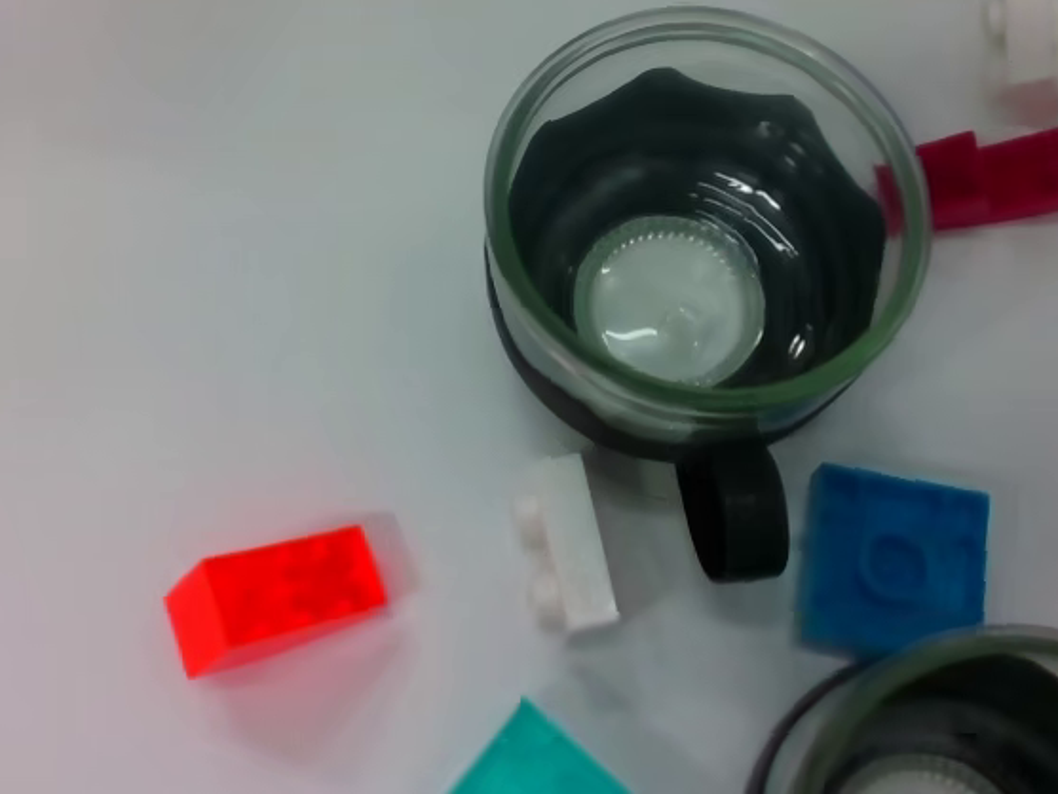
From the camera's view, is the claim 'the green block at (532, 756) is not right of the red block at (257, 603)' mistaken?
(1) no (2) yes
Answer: 2
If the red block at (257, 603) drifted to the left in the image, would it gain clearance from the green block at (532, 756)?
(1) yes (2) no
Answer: 1
